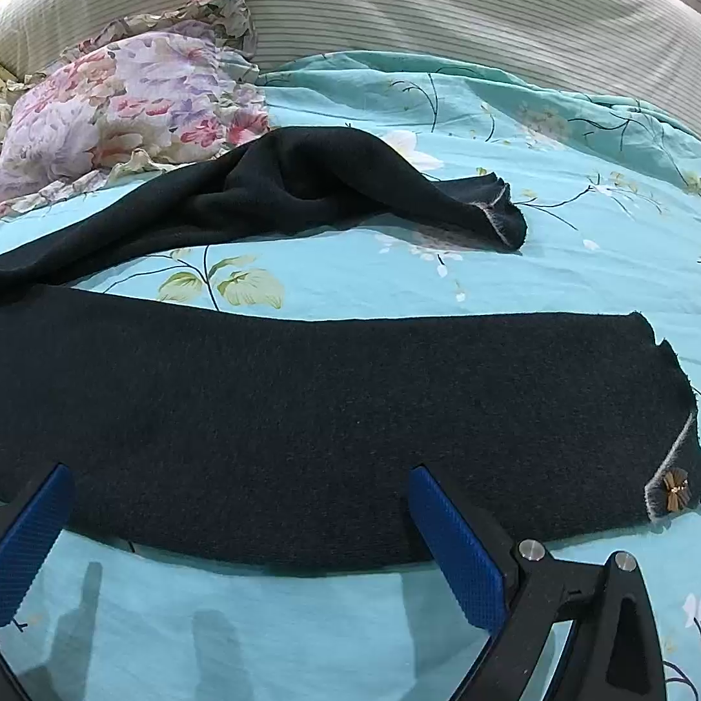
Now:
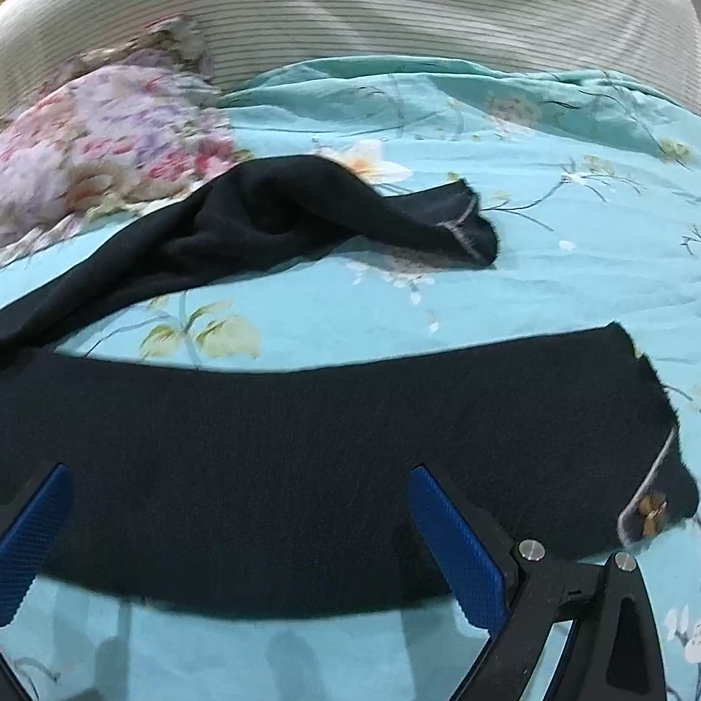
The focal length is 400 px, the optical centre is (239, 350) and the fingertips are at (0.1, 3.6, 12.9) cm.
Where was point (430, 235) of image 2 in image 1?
[461, 215]
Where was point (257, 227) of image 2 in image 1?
[289, 191]
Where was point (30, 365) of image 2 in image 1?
[40, 299]
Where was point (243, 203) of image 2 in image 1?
[278, 166]
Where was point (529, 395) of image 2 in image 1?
[555, 366]
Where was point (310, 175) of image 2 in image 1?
[348, 145]
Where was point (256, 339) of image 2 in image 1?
[279, 292]
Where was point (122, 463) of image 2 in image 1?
[127, 399]
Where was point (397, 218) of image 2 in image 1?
[431, 194]
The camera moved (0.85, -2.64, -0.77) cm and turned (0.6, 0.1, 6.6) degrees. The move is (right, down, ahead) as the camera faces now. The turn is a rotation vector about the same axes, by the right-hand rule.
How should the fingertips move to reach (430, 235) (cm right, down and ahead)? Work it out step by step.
In image 1: (461, 215)
Lens distortion: too large to triangulate
Estimated depth ≈ 22.2 cm
Right of the camera ≈ 11.9 cm
Down from the camera ≈ -7.2 cm
From the fingertips = (right, down, depth) − fingertips = (11.9, -7.2, 22.2) − (0.1, 3.6, 12.9) = (11.8, -10.8, 9.3) cm
Is that point where the fingertips would close? no
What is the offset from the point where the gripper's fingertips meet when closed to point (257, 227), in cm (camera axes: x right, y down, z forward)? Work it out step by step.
In image 1: (289, 191)
Lens distortion: too large to triangulate
Estimated depth ≈ 28.3 cm
Right of the camera ≈ 1.3 cm
Down from the camera ≈ -9.0 cm
From the fingertips = (right, down, depth) − fingertips = (1.3, -9.0, 28.3) − (0.1, 3.6, 12.9) = (1.2, -12.6, 15.4) cm
Is that point where the fingertips would close? no
